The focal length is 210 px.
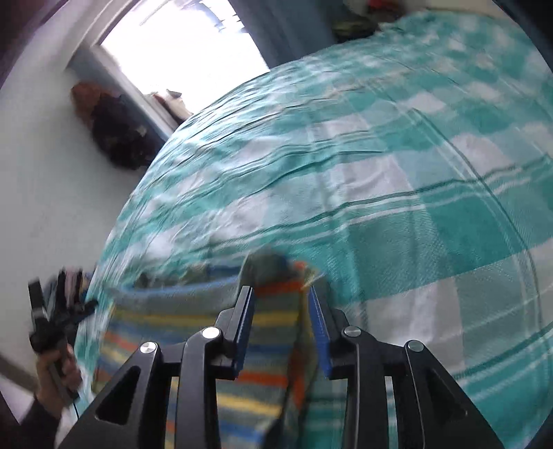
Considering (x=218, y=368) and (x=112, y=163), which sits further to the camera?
(x=112, y=163)

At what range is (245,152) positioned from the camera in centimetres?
38.2

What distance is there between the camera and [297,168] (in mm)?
276

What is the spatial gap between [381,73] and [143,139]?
92.31 inches

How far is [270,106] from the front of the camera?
0.505 metres

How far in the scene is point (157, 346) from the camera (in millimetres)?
64

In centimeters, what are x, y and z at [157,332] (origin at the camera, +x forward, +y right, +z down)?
(22.2, -15.7, 12.2)

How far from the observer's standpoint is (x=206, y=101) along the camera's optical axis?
2.542 m

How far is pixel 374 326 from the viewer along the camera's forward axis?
5.12 inches

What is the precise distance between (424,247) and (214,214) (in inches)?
10.65

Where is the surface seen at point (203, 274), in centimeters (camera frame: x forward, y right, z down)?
(23.4, -8.8, 4.3)

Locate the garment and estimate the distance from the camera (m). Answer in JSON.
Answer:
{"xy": [178, 319], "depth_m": 0.212}

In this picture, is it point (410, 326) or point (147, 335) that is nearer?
point (410, 326)

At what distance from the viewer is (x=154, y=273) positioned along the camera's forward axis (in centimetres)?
29.0

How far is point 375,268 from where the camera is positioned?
6.01 inches

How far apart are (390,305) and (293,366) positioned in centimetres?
8.4

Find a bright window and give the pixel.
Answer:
(187, 45)

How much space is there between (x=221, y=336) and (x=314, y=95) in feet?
1.758

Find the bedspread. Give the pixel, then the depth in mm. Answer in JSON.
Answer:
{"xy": [415, 207], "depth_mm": 162}

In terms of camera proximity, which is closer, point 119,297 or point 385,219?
point 385,219
